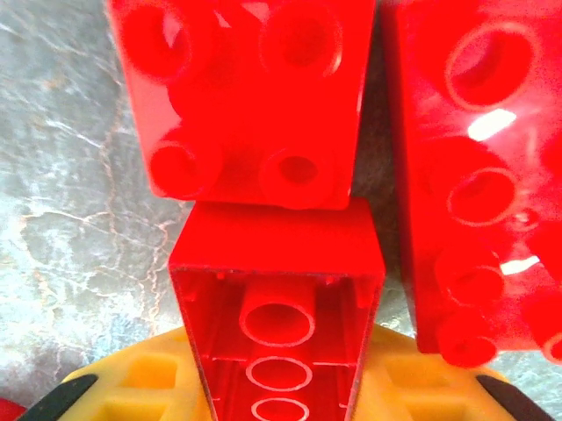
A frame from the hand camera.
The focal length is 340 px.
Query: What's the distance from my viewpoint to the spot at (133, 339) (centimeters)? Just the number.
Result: 11.1
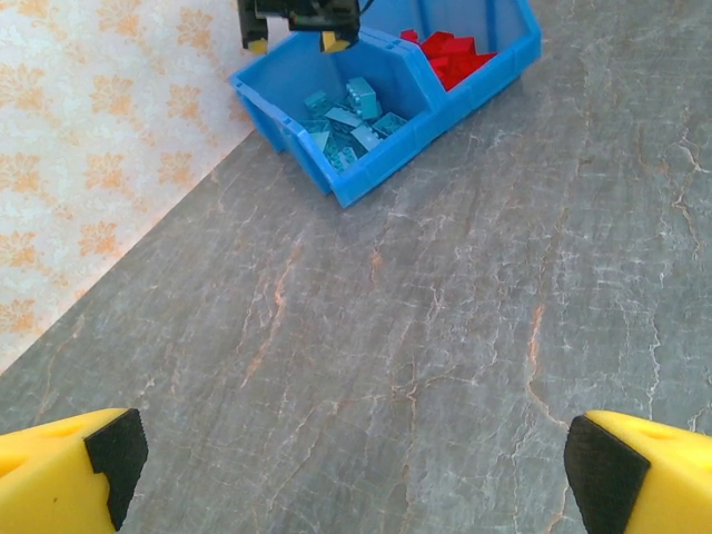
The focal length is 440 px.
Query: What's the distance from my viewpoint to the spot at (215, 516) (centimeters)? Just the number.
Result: 36.3
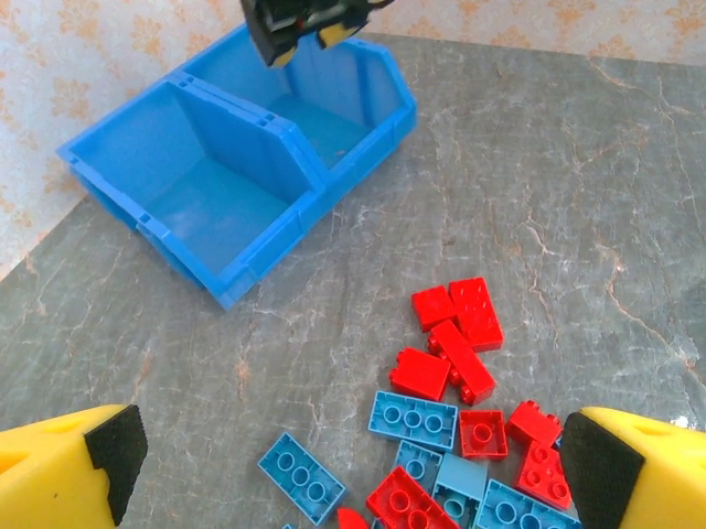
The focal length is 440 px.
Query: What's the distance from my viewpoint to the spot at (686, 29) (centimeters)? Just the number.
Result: 54.9
